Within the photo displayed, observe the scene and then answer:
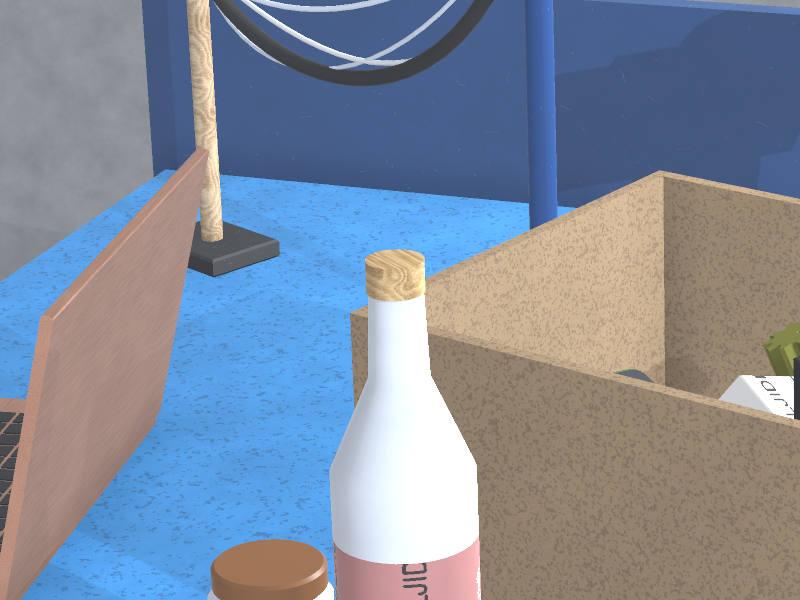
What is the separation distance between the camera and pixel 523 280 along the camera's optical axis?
6.049 feet

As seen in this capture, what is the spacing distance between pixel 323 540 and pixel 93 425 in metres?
0.163

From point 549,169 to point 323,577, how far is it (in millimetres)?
533

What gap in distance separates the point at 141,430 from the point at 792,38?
0.650 m

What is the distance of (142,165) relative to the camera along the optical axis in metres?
4.556

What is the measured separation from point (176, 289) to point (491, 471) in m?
0.474

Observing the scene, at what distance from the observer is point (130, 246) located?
1949mm

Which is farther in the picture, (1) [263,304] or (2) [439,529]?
(1) [263,304]

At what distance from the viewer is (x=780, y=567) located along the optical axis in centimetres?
159.3

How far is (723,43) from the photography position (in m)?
2.478

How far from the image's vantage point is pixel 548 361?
1.656 metres

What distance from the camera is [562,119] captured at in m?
2.553

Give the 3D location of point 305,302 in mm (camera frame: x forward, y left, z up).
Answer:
(2391, 72, -2)

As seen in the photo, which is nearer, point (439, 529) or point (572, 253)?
point (439, 529)

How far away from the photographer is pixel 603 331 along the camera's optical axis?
1.921 metres

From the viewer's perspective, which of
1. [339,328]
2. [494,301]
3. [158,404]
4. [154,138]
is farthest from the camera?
[154,138]

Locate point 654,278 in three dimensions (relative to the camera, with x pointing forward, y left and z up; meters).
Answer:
(1.954, -0.159, 0.013)
